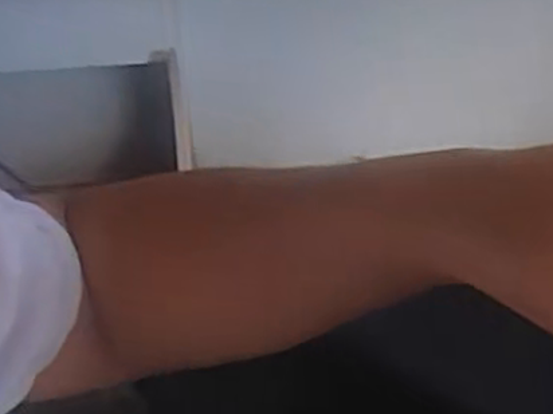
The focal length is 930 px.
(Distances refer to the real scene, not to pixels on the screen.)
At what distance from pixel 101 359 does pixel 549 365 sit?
0.366 metres

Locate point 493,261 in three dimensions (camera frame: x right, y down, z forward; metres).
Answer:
(0.057, 0.015, 0.241)

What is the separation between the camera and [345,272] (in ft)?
0.984

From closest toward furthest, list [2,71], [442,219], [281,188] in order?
[442,219] < [281,188] < [2,71]

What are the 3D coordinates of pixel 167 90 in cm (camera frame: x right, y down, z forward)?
(-13.4, -14.5, 116.0)

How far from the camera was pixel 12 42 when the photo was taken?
1.077 metres

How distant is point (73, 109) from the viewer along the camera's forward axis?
1161 millimetres

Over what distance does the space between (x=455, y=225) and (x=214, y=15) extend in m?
0.874

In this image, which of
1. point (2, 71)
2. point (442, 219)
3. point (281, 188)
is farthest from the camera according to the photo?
point (2, 71)

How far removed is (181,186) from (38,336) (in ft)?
0.246

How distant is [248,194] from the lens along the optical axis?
342mm

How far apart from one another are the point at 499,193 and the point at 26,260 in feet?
0.581

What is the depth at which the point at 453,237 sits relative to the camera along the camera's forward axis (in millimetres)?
246

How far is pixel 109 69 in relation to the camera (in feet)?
3.714

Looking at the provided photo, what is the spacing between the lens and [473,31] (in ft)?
3.624

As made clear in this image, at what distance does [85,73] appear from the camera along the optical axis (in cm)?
113.0

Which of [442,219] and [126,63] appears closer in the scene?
[442,219]

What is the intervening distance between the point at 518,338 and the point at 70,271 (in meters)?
0.393

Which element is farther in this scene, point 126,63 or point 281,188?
point 126,63

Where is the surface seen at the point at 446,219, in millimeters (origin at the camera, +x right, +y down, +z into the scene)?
(46, 3, 248)

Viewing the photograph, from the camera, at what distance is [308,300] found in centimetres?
31.9

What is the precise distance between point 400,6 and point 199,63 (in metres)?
0.253

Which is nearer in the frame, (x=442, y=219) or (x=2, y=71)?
(x=442, y=219)
